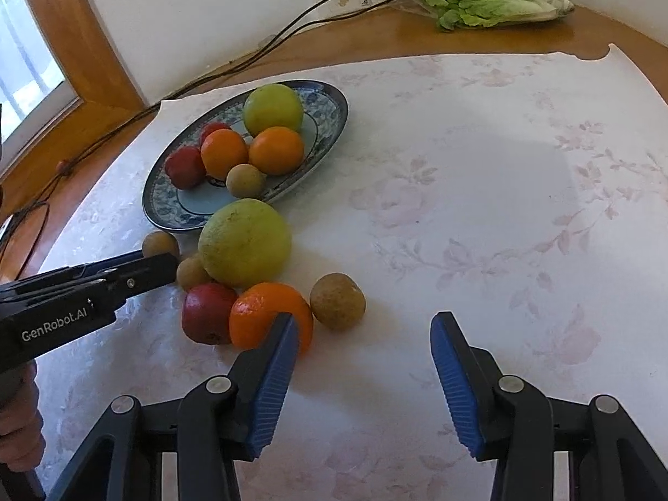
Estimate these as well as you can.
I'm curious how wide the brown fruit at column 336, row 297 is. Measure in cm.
2.5
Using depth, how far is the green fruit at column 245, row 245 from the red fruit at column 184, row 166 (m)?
0.119
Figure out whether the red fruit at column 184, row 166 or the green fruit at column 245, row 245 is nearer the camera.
green fruit
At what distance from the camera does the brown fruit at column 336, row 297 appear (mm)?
139
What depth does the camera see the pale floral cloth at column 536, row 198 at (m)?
0.165
